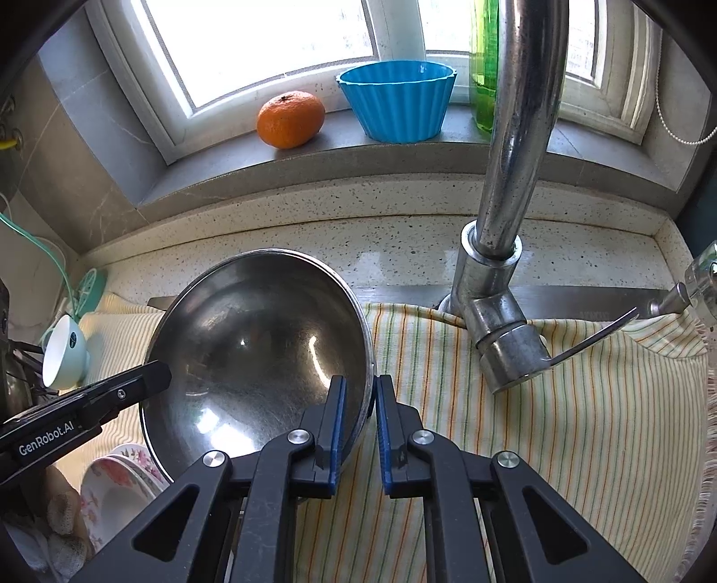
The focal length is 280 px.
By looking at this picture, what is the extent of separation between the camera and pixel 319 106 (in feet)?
0.73

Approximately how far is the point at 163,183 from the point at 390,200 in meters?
0.34

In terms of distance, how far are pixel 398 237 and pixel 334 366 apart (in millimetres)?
179

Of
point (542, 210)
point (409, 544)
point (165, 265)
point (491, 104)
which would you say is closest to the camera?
point (409, 544)

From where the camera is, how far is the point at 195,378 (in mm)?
156

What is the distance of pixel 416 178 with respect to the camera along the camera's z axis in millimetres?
253

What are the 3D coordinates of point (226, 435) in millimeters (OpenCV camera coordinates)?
(-81, 75, 142)

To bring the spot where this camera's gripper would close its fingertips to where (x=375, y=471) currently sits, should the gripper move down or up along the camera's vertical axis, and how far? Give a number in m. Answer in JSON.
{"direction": "down", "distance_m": 0.064}

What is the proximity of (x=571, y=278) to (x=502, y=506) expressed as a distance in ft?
0.86

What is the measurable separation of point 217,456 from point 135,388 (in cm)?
9.6

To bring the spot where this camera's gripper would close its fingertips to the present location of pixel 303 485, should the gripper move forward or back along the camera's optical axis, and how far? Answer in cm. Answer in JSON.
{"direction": "back", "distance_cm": 6.5}

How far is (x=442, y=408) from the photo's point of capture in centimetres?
16.4

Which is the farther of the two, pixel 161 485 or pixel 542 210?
pixel 542 210

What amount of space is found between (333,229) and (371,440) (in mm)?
227

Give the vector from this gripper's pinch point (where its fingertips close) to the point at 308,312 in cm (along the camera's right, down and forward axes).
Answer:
(-3.2, -3.6, 3.3)

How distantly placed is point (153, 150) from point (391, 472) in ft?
1.74

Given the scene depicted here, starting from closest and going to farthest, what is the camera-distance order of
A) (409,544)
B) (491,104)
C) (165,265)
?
(409,544), (491,104), (165,265)

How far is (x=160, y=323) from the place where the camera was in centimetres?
14.8

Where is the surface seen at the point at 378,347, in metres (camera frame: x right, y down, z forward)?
(0.013, 0.025, 0.193)

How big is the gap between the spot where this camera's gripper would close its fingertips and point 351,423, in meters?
0.02

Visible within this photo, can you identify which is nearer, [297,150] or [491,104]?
[491,104]

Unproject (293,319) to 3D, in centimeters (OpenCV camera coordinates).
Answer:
(-4.1, 0.4, 16.6)

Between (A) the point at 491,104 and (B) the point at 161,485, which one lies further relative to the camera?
(A) the point at 491,104

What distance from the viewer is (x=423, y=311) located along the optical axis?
199mm

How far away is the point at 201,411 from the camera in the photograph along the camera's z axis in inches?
5.78

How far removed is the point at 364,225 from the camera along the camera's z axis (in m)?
0.30

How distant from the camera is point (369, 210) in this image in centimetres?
29.3
